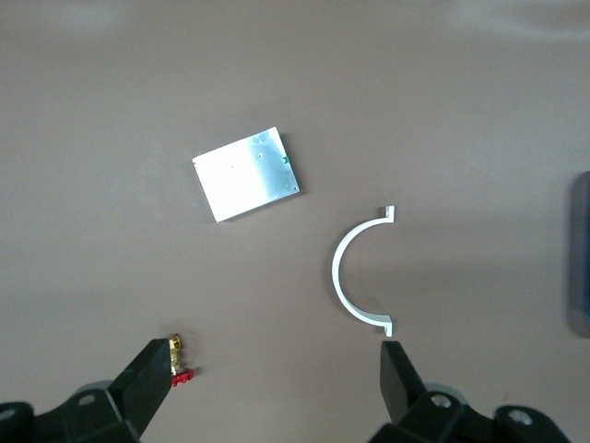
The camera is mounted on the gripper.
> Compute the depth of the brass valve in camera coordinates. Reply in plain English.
It's roughly 56.6 cm from the lens.
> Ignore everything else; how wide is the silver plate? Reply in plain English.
It's about 13.0 cm across.
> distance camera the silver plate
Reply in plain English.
Somewhere near 51.5 cm.
